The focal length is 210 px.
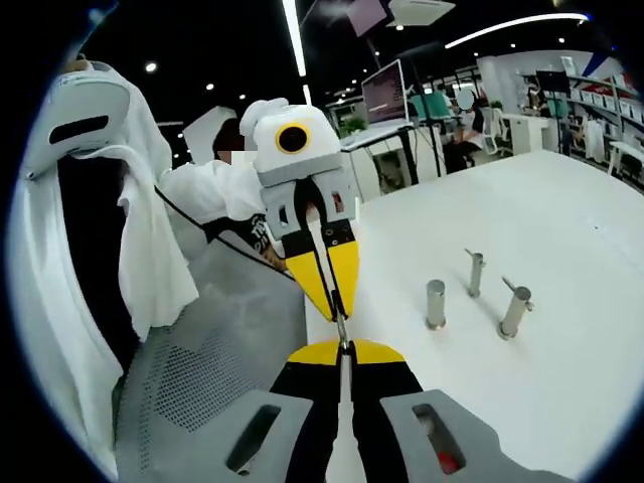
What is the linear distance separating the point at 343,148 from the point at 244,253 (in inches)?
18.98

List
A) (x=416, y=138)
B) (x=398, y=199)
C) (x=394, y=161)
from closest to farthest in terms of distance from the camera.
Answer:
(x=398, y=199) < (x=416, y=138) < (x=394, y=161)

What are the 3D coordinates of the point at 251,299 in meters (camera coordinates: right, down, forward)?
(-0.119, 0.075, 0.279)

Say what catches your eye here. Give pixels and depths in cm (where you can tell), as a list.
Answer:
- cotter pin [343,331]
- bare metal pin [434,304]: 19.7 cm

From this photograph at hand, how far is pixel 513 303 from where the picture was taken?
145mm

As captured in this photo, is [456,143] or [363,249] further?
[456,143]

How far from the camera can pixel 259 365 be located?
215 mm

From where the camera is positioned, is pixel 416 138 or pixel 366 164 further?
pixel 416 138

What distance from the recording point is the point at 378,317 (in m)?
0.263

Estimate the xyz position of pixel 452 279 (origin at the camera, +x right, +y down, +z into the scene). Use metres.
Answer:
(0.166, 0.047, 0.268)

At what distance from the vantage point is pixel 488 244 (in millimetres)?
292

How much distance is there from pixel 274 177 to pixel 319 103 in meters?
5.653

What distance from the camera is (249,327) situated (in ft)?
0.805

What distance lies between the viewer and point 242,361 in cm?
20.4

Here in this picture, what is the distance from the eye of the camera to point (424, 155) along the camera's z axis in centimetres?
190.8

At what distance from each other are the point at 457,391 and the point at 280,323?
0.803ft

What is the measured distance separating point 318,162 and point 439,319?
205 millimetres

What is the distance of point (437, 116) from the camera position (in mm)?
1437
